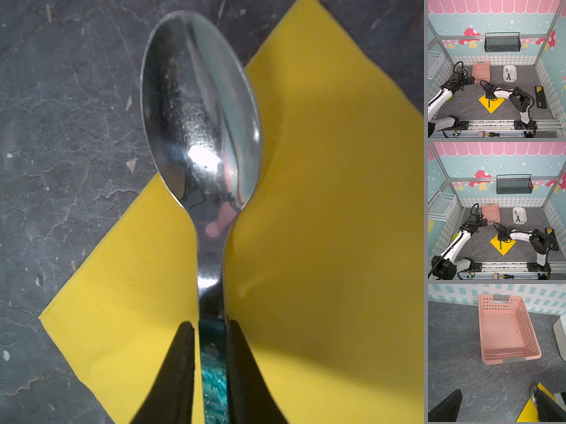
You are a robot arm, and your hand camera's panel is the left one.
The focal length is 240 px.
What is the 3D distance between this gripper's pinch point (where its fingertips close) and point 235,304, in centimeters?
1.7

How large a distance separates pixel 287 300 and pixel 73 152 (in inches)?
4.58

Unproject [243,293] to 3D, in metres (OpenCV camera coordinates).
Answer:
(0.013, 0.032, 0.102)

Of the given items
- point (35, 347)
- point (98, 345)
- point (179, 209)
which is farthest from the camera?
point (35, 347)

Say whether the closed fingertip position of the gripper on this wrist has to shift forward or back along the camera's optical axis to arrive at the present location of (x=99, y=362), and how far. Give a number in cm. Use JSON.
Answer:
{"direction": "forward", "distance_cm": 4.1}

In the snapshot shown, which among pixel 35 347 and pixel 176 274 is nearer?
pixel 176 274

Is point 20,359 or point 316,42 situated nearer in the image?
point 316,42

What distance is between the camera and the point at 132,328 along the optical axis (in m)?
0.124

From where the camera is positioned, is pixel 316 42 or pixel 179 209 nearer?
pixel 316 42

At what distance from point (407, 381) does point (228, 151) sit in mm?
103

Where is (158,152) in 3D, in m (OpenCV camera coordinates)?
(-0.019, -0.020, 0.082)

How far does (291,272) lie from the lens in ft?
0.308

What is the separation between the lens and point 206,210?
8.3cm

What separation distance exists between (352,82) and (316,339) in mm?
89

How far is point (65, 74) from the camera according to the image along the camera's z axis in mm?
106

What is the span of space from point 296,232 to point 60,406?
0.187 m

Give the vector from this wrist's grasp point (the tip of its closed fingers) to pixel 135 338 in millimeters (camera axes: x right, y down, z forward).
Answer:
(-38, 14, 29)

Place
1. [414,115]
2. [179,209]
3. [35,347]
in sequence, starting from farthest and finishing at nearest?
[35,347], [179,209], [414,115]

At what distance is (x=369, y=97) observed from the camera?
0.075 metres

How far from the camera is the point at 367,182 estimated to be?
0.263 ft

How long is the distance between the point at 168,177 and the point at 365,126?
0.067 m

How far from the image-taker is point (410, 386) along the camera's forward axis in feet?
0.298

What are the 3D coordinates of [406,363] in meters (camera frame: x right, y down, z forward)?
(0.071, 0.052, 0.089)

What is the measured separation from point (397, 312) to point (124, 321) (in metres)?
0.119

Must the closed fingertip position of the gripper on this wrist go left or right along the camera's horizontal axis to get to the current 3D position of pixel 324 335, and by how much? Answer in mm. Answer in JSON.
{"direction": "right", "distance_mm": 46}

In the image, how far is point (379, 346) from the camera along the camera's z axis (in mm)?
91

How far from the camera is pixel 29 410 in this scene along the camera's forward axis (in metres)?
0.172
